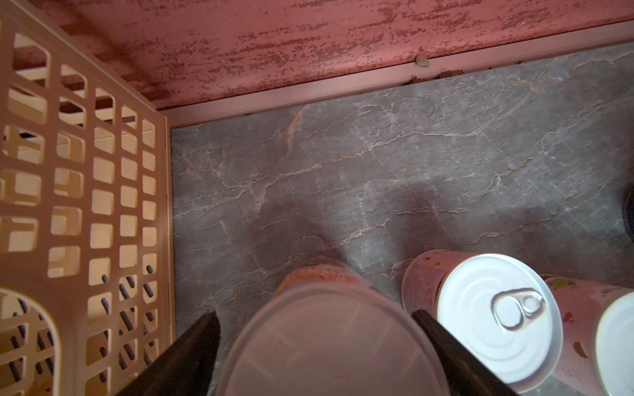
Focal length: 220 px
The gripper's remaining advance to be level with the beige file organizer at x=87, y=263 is 0.039 m.
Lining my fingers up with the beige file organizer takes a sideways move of 0.135 m to the left.
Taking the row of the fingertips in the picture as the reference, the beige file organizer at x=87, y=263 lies above it.
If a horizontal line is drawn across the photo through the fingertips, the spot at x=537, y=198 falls above it.
